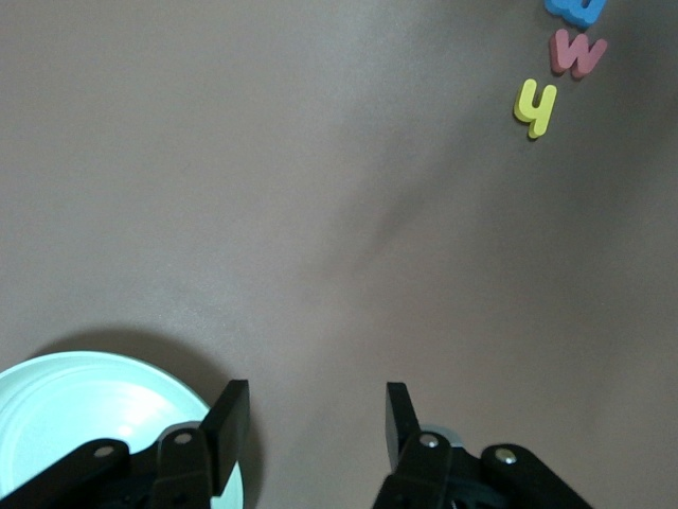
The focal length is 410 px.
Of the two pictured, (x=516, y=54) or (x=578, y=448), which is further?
(x=578, y=448)

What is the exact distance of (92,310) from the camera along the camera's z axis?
28.2 centimetres

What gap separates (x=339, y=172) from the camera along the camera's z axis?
10.99 inches

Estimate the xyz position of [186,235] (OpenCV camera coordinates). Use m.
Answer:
(-0.106, -0.016, 0.280)

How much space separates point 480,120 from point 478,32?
0.189 feet

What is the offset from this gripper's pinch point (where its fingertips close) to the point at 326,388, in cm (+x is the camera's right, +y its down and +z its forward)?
(-0.1, 3.0, 12.9)

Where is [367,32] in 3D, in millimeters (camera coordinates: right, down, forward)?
(16, -150, 271)

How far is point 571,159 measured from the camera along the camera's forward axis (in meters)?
0.283

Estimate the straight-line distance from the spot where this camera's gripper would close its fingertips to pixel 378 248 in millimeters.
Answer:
144

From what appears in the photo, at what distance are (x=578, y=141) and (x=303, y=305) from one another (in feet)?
0.730

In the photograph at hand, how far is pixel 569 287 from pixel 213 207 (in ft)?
0.841

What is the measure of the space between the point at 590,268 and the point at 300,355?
0.216m

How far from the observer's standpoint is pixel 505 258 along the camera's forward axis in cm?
28.8

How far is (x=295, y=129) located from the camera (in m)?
0.275

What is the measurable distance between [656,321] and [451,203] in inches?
6.91

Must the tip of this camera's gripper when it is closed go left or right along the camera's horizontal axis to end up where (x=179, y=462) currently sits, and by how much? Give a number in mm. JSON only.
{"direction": "left", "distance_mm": 30}

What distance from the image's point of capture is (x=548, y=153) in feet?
0.926

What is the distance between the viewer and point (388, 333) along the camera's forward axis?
291mm

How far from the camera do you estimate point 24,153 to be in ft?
0.889

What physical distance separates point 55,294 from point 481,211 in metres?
0.300

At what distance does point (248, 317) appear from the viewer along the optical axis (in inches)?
11.28

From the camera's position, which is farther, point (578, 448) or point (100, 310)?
point (578, 448)

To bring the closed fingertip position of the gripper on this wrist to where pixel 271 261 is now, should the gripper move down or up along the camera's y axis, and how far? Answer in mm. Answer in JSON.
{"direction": "up", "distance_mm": 61}

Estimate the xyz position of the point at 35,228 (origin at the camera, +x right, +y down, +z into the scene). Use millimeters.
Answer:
(-208, -21, 276)
